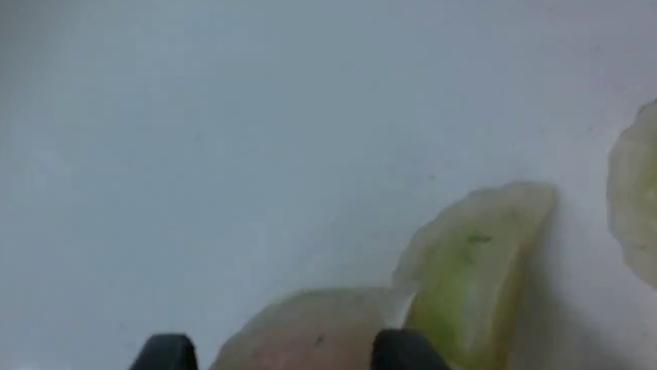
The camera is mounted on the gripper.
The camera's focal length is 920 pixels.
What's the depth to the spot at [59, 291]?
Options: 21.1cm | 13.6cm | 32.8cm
21.1cm
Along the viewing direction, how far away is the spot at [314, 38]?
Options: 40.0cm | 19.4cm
19.4cm
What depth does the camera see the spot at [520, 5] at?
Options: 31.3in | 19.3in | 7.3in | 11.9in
7.3in
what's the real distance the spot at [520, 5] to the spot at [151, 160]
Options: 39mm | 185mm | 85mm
85mm
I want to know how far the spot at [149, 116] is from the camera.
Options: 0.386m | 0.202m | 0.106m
0.202m
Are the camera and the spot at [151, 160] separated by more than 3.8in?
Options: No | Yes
Yes
